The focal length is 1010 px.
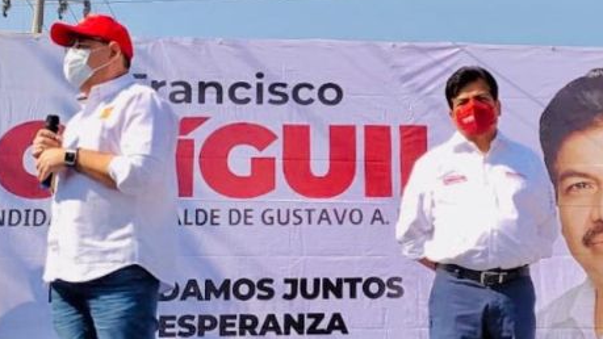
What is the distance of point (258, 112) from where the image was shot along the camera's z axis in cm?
499

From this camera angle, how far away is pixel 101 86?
11.1 feet

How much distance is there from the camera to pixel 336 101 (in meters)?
5.01

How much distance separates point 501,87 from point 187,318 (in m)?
1.91

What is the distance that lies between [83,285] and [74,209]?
24cm

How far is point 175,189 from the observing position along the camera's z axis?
3.31m

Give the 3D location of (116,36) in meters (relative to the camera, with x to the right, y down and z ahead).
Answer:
(-0.60, -0.44, 3.45)

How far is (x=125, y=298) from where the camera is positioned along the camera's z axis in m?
3.15

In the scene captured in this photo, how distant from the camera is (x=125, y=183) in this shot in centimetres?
311

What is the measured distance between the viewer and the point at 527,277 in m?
3.38

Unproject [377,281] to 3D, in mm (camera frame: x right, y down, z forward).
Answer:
(362, 535, 4778)

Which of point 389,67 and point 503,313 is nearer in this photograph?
point 503,313

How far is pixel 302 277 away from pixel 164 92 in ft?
3.68

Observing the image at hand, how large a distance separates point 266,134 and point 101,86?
1.64m

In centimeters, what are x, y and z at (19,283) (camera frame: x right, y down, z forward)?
(-129, 53, 478)

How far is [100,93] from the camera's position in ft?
11.1

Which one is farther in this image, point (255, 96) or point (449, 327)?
point (255, 96)

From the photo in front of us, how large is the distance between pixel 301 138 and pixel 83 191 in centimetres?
188

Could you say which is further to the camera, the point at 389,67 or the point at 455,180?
the point at 389,67

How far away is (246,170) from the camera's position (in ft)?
16.1

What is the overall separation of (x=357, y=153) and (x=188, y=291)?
105 cm
